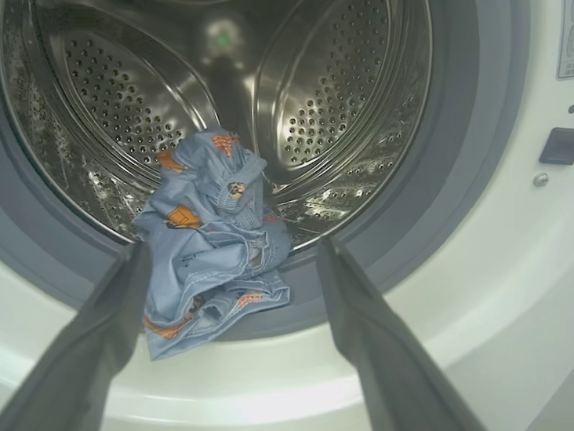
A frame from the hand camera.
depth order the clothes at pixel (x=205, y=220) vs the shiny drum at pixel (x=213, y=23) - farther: The shiny drum
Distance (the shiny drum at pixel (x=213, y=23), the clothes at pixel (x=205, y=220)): 31.8 centimeters
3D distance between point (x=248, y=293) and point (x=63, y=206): 16.6 centimeters
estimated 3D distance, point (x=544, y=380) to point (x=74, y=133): 60.6 centimeters
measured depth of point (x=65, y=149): 48.3 centimeters
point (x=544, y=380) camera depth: 33.6 centimeters
